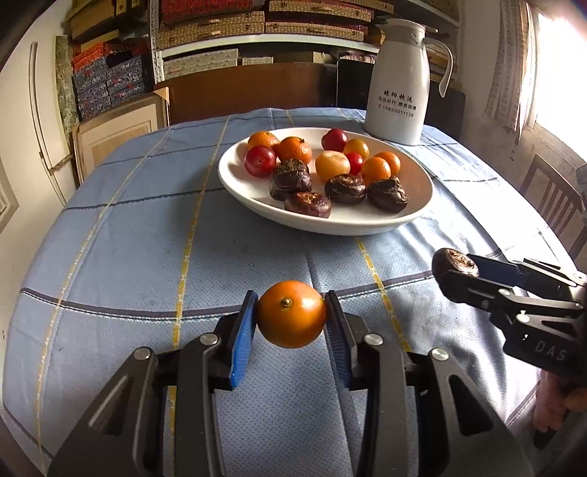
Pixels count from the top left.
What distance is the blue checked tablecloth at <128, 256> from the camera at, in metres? ~0.185 metres
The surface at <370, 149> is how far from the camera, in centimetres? ~31.8 centimetres
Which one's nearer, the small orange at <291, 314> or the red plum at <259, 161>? The small orange
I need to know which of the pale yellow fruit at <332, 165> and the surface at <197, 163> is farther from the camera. The surface at <197, 163>
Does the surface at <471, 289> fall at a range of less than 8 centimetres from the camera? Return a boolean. False
